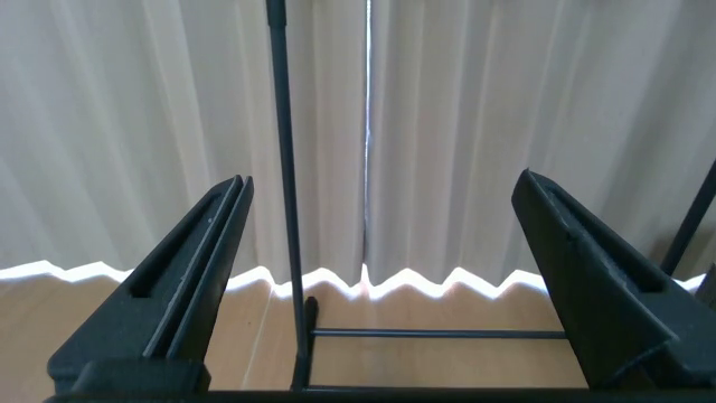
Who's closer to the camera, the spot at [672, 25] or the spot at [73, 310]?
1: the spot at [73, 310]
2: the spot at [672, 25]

2: the spot at [672, 25]

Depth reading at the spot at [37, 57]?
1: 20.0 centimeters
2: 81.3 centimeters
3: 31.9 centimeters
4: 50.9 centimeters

2: 81.3 centimeters

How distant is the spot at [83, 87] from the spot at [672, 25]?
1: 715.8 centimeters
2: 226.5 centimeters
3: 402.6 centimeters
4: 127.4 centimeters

4: 127.4 centimeters

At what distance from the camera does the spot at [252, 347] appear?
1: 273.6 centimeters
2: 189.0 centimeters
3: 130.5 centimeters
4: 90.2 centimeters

4: 90.2 centimeters

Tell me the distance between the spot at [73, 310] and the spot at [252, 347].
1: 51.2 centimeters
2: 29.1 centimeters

1: 51.2 centimeters

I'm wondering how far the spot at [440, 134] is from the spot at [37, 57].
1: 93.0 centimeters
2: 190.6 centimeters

1: 93.0 centimeters

